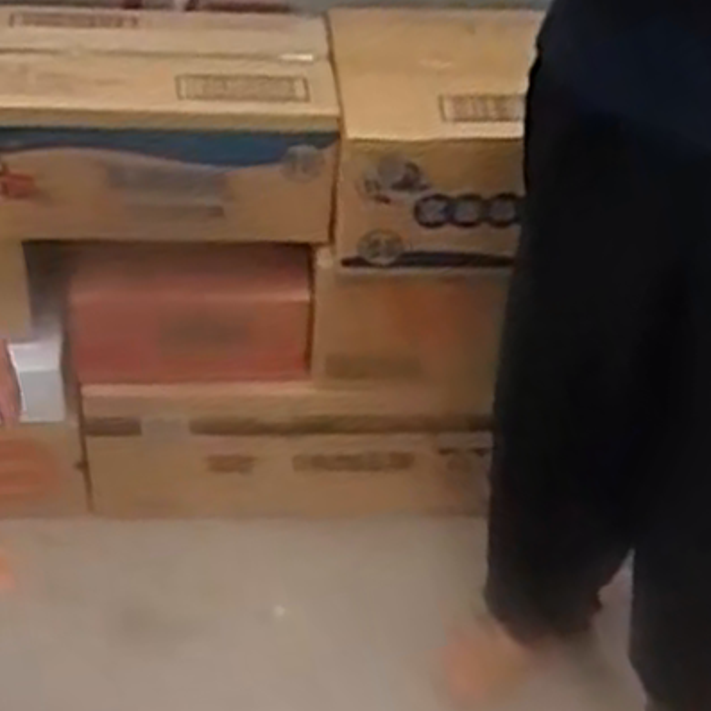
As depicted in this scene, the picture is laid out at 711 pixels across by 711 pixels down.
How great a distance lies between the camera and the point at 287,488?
189.6 cm

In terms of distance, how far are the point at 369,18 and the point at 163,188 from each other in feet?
1.144

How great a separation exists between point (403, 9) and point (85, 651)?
3.023 ft

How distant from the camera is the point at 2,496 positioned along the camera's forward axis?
187.2 cm

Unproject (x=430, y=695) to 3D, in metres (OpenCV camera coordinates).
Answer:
(0.096, 0.438, 1.673)

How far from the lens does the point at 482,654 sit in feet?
5.566

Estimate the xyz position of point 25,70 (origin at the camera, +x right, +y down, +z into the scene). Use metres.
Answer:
(-0.396, -0.337, 1.610)

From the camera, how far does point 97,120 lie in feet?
5.007

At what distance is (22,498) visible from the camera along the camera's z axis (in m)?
1.877

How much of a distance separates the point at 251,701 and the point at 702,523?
2.005 ft

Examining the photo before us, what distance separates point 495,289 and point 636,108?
0.407 m

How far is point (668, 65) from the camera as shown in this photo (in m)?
1.208

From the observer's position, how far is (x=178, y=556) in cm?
185.5

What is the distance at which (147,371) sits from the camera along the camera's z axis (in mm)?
1768

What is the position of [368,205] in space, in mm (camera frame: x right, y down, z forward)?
(13, -172, 1572)

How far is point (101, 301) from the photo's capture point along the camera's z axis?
5.568 feet
